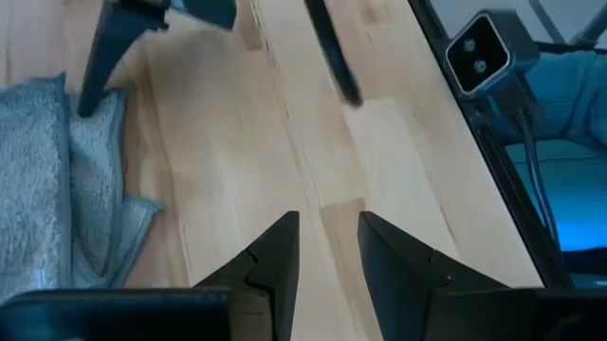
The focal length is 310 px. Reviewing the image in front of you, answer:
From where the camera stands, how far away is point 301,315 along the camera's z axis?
174 mm

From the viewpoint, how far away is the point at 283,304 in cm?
6.9

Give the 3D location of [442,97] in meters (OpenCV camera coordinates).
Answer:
(0.107, -0.060, 0.240)

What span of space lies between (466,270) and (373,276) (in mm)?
30

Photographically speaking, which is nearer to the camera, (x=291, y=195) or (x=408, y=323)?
(x=408, y=323)

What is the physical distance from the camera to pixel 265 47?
0.230m

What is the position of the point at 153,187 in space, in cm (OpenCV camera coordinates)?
(-9.2, 0.8, 18.4)

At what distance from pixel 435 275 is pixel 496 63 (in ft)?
0.638

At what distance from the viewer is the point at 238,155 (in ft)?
0.653

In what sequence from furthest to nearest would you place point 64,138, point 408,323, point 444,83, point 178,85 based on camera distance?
point 444,83, point 178,85, point 64,138, point 408,323

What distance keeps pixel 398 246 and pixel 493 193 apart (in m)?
0.181

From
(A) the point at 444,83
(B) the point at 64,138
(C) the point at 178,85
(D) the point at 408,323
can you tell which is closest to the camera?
(D) the point at 408,323

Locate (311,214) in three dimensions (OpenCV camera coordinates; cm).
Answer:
(0.4, 2.6, 19.4)

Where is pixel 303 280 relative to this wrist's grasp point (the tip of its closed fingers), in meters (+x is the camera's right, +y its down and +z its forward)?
(-0.011, 0.044, 0.071)

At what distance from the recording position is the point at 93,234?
0.556 ft

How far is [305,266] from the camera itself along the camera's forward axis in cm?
18.3

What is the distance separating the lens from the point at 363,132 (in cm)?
21.9

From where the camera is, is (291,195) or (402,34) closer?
(291,195)

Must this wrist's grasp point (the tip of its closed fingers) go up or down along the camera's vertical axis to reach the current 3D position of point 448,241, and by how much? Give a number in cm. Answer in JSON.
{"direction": "down", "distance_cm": 2.6}

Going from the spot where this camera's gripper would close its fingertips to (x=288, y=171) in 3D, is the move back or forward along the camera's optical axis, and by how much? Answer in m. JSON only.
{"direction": "forward", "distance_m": 0.091}

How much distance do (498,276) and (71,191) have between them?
26.7cm

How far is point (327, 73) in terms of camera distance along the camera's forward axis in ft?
0.757

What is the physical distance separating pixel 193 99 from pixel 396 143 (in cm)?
14.5

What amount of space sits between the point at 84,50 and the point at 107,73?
5.2cm

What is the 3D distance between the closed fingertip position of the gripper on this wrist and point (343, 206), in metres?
0.091

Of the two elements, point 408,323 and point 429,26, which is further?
point 429,26

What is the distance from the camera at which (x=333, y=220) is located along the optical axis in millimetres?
195
